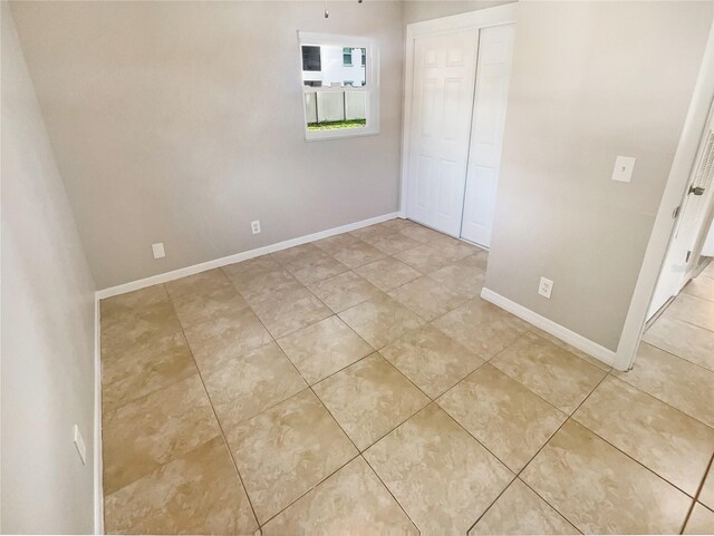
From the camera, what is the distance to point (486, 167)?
11.4 ft

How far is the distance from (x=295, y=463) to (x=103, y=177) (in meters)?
2.48

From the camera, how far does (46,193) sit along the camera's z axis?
195 cm

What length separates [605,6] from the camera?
176 cm

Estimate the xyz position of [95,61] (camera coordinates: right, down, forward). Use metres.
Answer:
(-1.77, -1.40, 2.45)

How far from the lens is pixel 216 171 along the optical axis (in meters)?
3.14

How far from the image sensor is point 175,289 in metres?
3.08

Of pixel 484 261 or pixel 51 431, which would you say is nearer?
pixel 51 431

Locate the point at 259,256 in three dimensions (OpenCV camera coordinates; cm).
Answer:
(-98, -11, 362)

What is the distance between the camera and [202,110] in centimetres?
292

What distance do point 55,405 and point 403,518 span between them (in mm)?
1321

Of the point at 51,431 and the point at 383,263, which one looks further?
the point at 383,263

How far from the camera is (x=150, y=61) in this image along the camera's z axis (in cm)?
262

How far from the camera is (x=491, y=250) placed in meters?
2.70

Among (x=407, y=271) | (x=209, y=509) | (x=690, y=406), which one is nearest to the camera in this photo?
(x=209, y=509)

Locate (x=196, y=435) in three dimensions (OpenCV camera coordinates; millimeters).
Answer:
(-789, 825, 1778)

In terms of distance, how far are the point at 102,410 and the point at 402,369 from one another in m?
1.65

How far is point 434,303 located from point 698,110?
1806 mm

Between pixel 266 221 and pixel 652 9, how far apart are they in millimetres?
3045

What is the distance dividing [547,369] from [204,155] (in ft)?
9.86

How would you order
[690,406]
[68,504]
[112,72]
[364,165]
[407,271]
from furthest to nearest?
[364,165]
[407,271]
[112,72]
[690,406]
[68,504]

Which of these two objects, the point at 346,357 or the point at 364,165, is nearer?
the point at 346,357

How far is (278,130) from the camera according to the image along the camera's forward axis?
333cm
